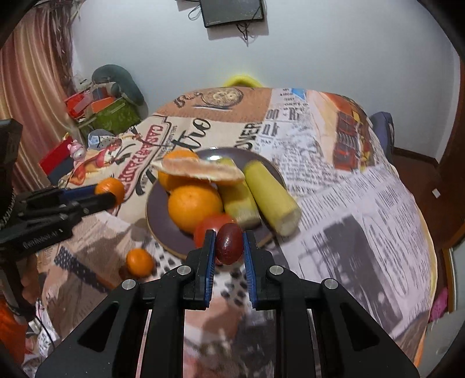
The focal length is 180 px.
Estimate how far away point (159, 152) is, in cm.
37.2
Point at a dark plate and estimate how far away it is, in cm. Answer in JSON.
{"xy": [176, 242], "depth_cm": 20.5}
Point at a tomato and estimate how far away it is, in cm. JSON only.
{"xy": [214, 222], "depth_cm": 16.0}
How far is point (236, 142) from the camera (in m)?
0.363
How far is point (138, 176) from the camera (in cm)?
30.7
